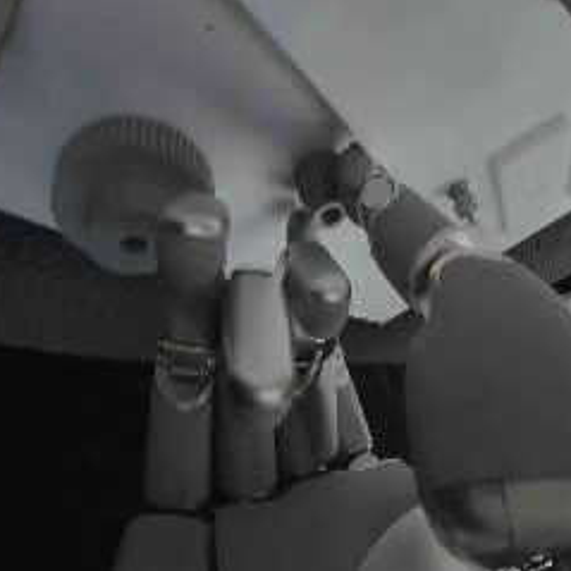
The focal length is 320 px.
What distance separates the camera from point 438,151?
0.437 feet

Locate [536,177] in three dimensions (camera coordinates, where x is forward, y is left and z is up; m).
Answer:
(0.154, -0.153, 0.056)

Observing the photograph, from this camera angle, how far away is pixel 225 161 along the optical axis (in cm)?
12.1

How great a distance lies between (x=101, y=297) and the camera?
183mm

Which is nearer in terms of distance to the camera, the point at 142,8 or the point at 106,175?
the point at 142,8

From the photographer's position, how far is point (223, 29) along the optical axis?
8.0 cm

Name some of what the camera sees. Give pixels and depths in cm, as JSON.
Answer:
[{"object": "round knurled knob", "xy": [118, 158], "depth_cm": 9.6}]

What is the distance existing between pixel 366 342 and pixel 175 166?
1.225ft

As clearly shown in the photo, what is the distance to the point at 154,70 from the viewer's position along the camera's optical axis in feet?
0.281

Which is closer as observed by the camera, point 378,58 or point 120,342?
point 378,58

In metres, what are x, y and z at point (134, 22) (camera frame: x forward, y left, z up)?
(0.073, 0.044, 0.054)

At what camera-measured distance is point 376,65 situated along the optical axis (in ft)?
0.279

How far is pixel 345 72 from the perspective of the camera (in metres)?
0.085

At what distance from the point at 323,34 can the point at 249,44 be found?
2.3 centimetres

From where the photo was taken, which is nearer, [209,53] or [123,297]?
[209,53]

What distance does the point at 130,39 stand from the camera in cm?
7.6

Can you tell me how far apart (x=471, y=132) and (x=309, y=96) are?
81 mm
